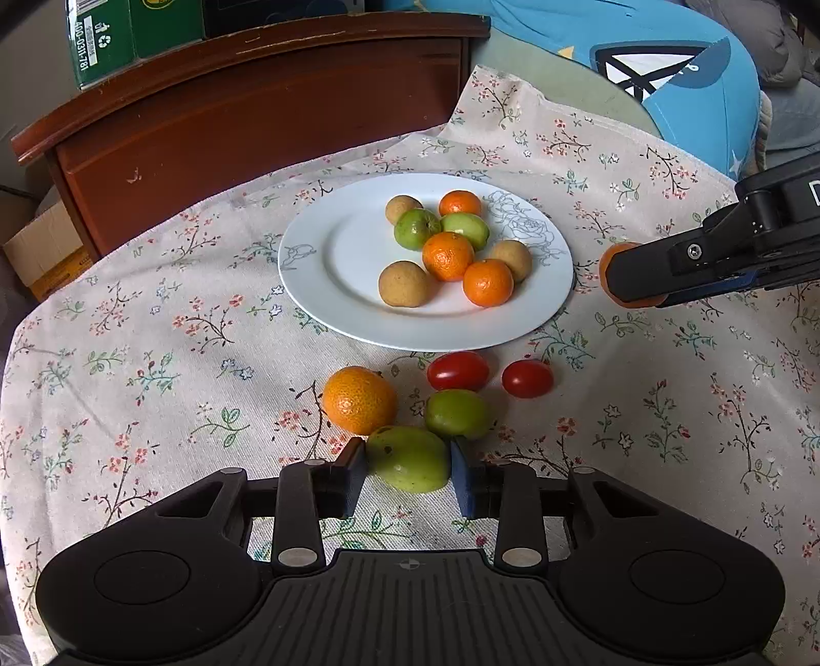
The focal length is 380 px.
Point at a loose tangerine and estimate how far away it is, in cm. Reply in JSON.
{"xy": [360, 398], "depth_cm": 16.1}
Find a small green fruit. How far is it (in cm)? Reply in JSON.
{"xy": [457, 413], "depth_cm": 16.1}
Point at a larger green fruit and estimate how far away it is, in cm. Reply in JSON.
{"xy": [409, 459], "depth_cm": 13.6}
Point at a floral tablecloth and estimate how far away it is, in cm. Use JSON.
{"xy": [154, 359], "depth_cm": 20.5}
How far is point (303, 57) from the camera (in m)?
0.258
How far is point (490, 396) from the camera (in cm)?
19.0
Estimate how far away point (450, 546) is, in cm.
14.3
